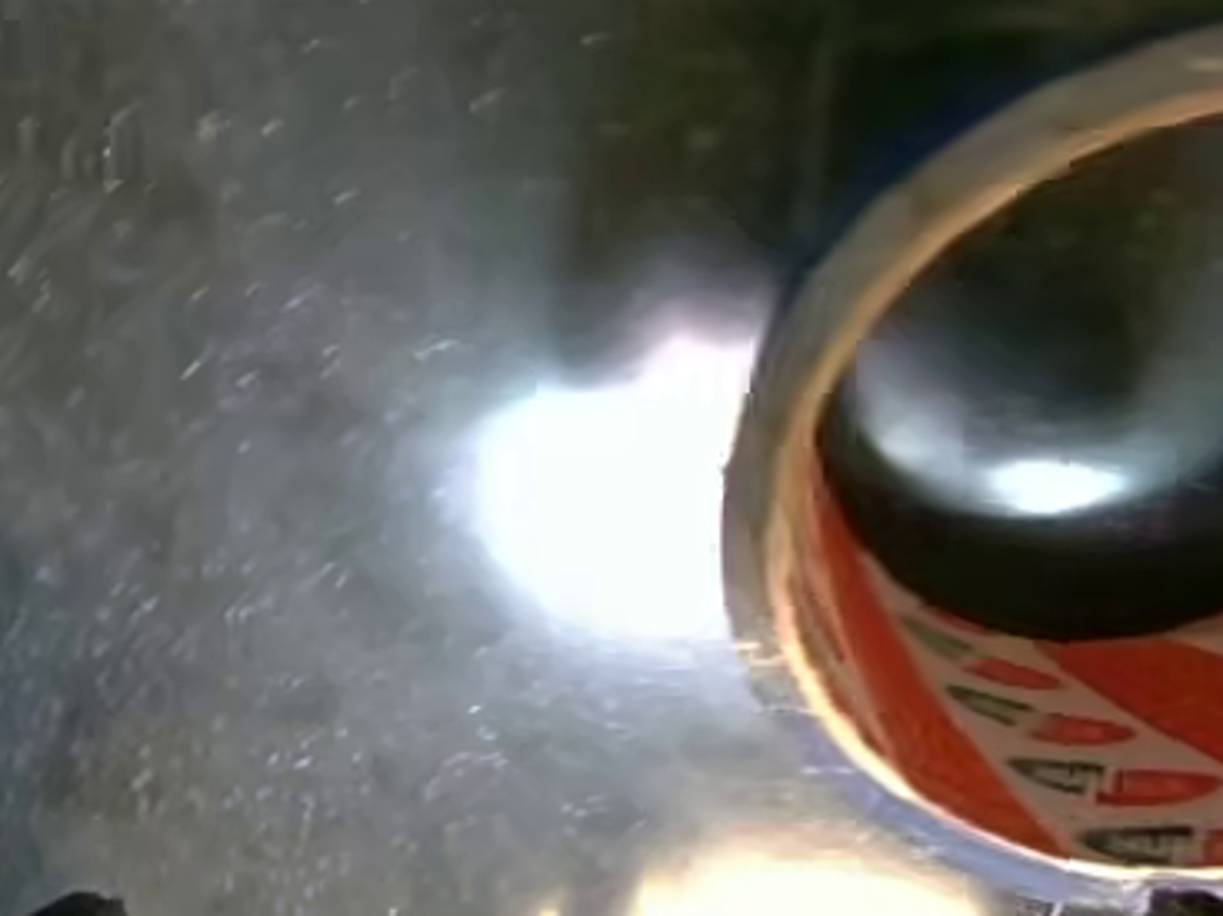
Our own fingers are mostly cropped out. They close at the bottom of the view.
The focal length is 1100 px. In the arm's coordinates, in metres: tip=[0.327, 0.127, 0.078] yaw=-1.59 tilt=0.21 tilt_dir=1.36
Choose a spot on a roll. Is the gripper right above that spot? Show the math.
Roll: pixel (1144, 467)
Going straight down, the gripper lands at: (747, 567)
Error right in the image ≈ 0.053 m
Error up in the image ≈ 0.022 m
Image right, in the arm's axes = (cos(yaw), sin(yaw)) = (cos(-1.59), sin(-1.59)) = (-0.019, -1.000)
Image up, in the arm's axes = (-sin(yaw), cos(yaw)) = (1.000, -0.019)
Move = error right · image right + error up · image up = 0.053 · (-0.019, -1.000) + 0.022 · (1.000, -0.019) = (0.021, -0.053) m
Target = tip + move = (0.327, 0.127) + (0.021, -0.053) = (0.348, 0.074) m
Length of the move = √(0.021² + (-0.053)²) = 0.057 m
Lined up (within 0.02 m)? 0.057 ≥ 0.02, so no
